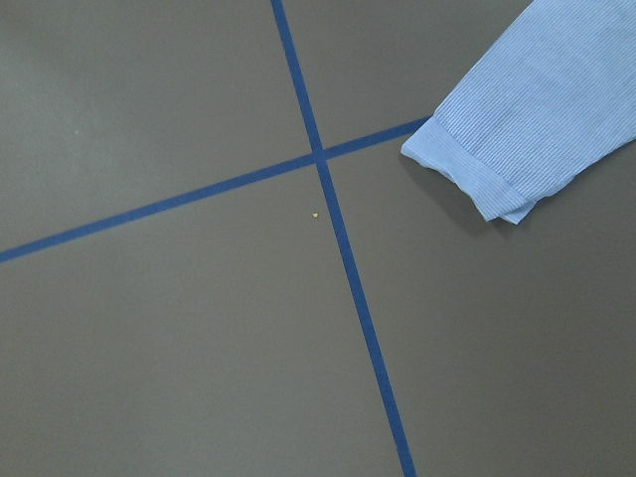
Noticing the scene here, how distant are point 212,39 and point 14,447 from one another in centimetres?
42.3

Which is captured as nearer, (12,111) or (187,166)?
(187,166)

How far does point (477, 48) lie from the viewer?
1.328 ft

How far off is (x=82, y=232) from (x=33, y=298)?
0.259 feet

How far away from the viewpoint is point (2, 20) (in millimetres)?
467

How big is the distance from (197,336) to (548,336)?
29.8cm

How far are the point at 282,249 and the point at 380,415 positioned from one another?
16.4 cm

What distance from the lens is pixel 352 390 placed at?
0.393 meters

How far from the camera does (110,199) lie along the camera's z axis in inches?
17.15

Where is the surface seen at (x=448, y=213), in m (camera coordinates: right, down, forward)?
(0.111, -0.024, 0.395)

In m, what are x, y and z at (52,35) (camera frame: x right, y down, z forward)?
(-0.265, -0.205, 0.458)

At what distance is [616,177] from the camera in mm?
381

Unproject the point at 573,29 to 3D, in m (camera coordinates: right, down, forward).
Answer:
(0.218, -0.181, 0.392)

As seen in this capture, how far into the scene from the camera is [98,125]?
0.444 meters

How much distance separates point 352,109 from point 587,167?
204 millimetres

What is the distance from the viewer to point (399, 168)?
40.4cm

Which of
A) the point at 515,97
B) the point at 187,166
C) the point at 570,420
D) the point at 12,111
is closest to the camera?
the point at 570,420

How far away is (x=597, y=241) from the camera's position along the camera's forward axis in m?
0.378

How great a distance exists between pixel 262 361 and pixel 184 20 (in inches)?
12.93

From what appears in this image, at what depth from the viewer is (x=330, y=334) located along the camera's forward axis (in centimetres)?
40.0

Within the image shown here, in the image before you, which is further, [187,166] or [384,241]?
[187,166]

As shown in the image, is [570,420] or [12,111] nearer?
[570,420]

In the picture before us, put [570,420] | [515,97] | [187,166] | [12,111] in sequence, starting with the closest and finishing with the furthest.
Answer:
1. [570,420]
2. [515,97]
3. [187,166]
4. [12,111]
